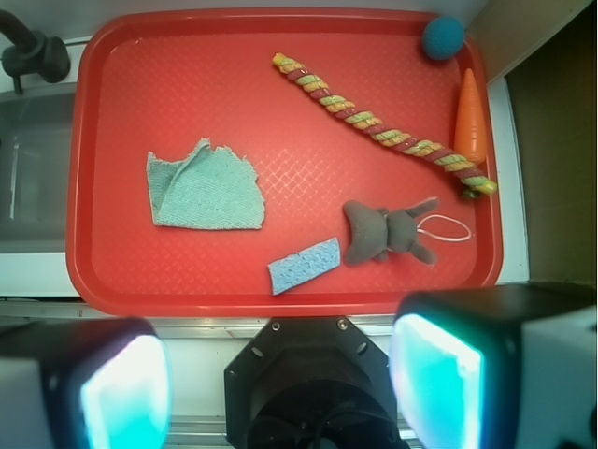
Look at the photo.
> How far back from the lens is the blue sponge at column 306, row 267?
~272 mm.
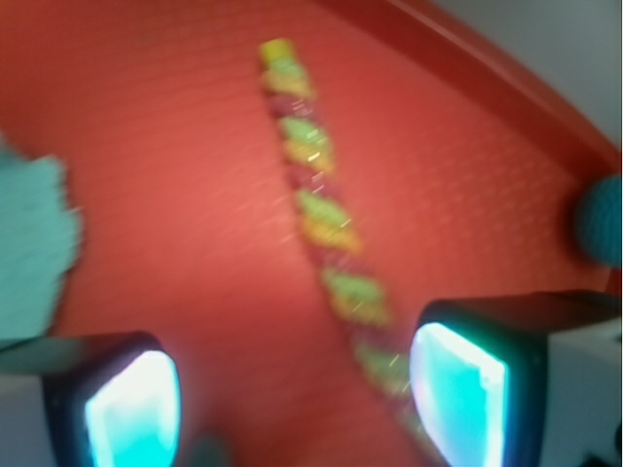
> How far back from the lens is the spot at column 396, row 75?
~144 mm.
